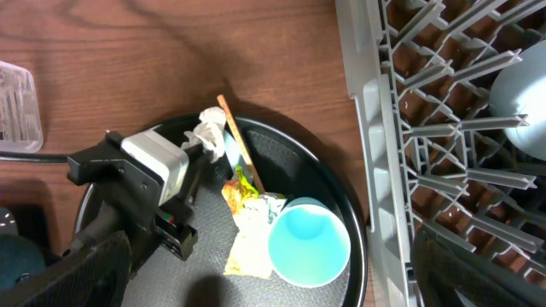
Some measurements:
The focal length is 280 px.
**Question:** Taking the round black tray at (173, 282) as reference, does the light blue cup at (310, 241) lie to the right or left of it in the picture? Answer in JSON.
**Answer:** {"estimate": "right"}

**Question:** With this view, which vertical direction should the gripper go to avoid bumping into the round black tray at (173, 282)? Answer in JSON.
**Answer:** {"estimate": "up"}

